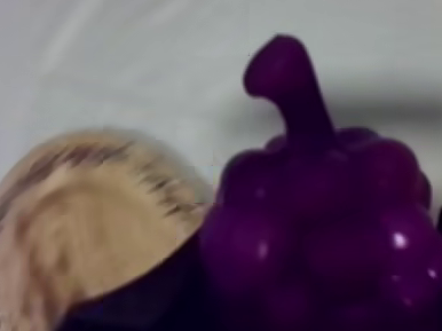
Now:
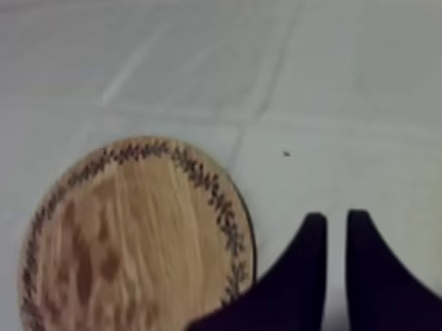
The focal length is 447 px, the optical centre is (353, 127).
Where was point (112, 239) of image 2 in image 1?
[77, 268]
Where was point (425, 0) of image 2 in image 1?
out of view
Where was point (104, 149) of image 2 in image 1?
[52, 144]
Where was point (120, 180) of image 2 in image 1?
[76, 190]
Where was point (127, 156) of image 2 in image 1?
[81, 157]
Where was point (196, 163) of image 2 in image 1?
[171, 180]
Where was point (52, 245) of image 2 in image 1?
[8, 265]
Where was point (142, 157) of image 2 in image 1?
[100, 162]
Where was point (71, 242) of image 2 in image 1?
[29, 264]
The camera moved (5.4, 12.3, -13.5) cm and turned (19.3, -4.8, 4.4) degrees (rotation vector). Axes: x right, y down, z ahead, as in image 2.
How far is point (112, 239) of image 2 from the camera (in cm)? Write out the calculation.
Same point in image 1: (77, 268)
Lens distortion: too large to triangulate
Depth ≈ 41.4 cm
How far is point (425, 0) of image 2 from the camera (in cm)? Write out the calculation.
Same point in image 1: out of view, so can't triangulate
Depth ≈ 54.1 cm
